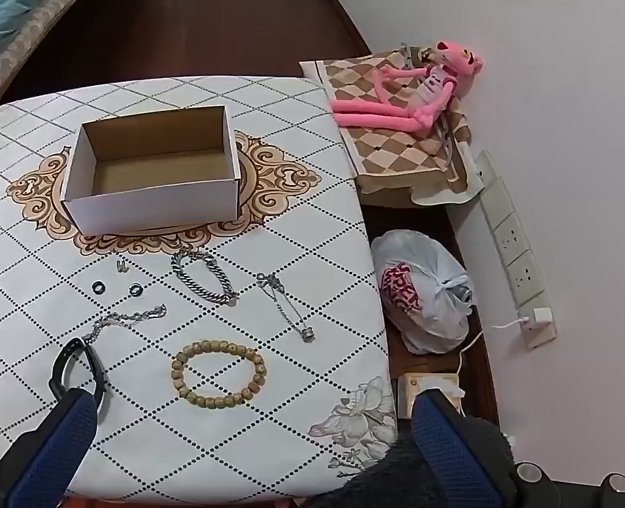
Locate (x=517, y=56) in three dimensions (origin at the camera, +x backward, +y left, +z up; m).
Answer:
(-0.624, -0.444, 0.414)

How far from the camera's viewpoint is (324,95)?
1.834 ft

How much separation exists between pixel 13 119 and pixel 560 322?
101.5cm

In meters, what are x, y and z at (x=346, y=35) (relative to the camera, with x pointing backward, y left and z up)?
(-1.583, -0.197, 1.045)

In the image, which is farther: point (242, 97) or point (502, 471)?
point (242, 97)

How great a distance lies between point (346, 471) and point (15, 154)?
0.59m

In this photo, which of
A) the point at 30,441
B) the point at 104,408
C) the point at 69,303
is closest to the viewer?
the point at 30,441

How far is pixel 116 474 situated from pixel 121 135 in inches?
14.76

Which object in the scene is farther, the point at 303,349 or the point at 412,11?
the point at 412,11

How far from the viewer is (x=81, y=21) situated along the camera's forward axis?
4.594ft

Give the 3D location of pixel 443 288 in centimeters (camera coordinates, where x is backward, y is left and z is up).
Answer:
(-74.4, -27.3, -6.6)

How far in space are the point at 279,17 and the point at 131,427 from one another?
185.0 centimetres

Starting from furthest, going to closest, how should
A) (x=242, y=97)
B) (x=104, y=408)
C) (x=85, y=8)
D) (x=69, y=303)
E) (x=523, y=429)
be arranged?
1. (x=85, y=8)
2. (x=523, y=429)
3. (x=242, y=97)
4. (x=69, y=303)
5. (x=104, y=408)

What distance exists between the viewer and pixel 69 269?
1.128 feet

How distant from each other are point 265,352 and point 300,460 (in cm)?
10.8

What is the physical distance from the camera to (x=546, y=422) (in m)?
0.58

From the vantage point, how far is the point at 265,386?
329 millimetres

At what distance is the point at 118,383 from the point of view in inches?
11.81

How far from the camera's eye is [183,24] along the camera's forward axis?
1.43 meters

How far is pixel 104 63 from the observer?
121.5cm

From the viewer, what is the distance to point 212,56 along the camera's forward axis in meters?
1.31

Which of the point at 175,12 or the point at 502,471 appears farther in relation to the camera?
the point at 175,12

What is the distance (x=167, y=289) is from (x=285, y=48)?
1401 millimetres
